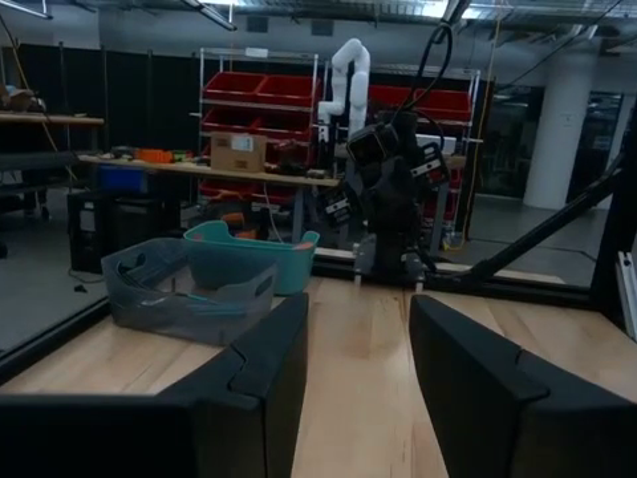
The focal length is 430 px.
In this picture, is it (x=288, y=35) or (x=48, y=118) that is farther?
(x=288, y=35)

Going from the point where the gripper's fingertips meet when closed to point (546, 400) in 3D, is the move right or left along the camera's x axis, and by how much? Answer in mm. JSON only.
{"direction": "right", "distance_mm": 19}

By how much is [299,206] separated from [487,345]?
9.711ft

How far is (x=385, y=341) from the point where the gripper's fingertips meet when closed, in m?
0.462

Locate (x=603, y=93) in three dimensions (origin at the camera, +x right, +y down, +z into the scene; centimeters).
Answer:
(334.2, -170.6, 494.4)

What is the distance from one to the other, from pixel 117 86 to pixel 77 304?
2.785m

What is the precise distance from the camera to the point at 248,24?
5.022m

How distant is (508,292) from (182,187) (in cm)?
317.2

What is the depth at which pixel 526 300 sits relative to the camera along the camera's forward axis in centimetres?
72.8

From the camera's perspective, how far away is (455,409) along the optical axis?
0.254 ft

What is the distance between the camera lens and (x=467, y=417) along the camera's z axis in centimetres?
7.3

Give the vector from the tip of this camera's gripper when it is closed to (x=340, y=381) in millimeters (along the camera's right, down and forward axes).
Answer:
(11, 132, 346)

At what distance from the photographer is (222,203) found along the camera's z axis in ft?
9.442

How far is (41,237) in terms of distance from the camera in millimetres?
3566

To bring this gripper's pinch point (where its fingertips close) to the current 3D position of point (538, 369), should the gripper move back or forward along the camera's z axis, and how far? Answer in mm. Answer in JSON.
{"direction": "back", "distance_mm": 43}

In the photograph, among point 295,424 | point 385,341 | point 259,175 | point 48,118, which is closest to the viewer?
point 295,424

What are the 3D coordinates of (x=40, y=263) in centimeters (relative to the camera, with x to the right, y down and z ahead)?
(-193.6, 17.1, 300.5)

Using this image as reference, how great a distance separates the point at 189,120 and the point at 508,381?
454.9cm

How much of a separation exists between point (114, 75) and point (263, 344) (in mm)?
5038

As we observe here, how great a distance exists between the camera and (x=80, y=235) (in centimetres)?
291.9

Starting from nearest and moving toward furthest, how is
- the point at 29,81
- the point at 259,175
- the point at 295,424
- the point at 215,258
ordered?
the point at 295,424 → the point at 215,258 → the point at 259,175 → the point at 29,81

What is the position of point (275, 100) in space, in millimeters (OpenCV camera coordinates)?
(-359, -1158, 3602)

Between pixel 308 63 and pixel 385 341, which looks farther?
pixel 308 63

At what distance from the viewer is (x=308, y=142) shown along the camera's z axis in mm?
3161

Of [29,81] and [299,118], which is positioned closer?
[299,118]

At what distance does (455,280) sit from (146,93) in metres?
4.350

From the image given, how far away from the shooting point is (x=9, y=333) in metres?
2.081
